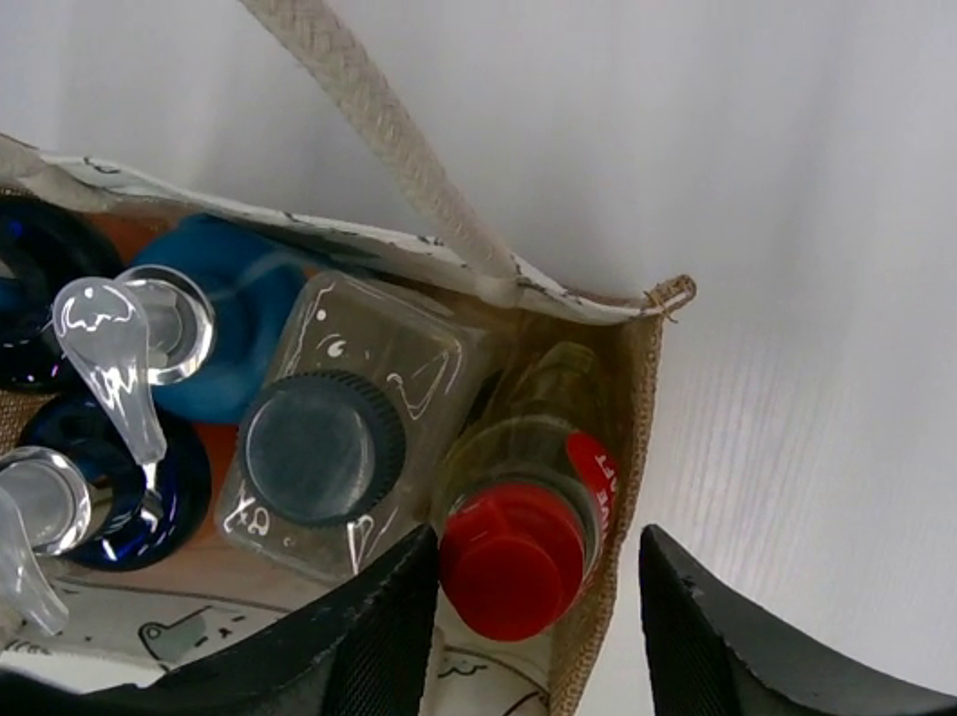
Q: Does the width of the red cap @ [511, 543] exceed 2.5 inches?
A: no
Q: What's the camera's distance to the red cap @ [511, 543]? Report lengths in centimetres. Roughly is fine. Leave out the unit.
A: 13
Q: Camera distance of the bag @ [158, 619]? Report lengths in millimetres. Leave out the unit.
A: 194
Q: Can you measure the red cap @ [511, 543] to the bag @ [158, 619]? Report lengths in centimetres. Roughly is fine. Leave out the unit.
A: 12
